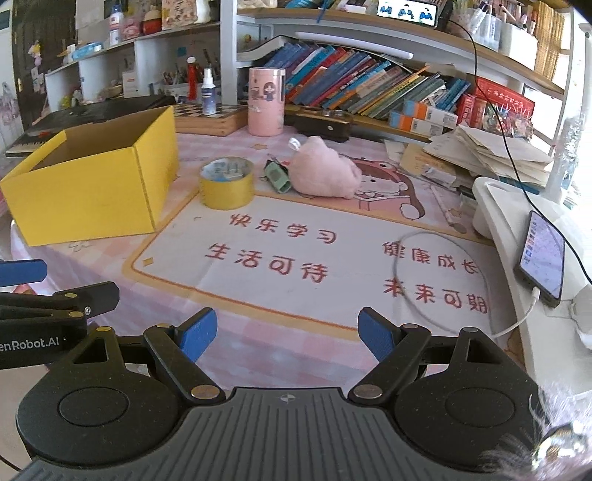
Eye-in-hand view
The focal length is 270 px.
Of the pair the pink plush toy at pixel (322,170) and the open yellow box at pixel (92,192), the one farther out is the pink plush toy.
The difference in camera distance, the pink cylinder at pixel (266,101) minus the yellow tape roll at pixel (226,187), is 20 cm.
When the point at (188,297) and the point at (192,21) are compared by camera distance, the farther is the point at (192,21).
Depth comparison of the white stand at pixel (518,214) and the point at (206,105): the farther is the point at (206,105).
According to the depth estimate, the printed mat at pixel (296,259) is 30 cm from the camera.
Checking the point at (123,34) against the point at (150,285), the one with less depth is the point at (150,285).
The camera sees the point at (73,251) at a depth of 29 cm.
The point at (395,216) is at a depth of 38 cm.
